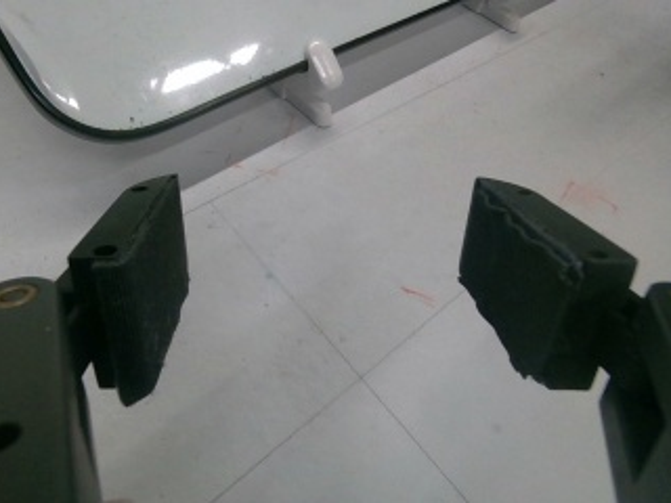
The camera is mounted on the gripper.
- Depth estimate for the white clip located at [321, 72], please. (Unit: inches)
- That's 7.8 inches.
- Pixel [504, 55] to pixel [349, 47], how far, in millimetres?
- It comes to 127 millimetres.
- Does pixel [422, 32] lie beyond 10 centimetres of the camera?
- Yes.
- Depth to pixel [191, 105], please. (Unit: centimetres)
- 17.1 centimetres or so.
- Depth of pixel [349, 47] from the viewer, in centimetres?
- Depth: 21.5 centimetres.
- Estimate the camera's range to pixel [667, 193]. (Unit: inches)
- It's 9.6 inches away.
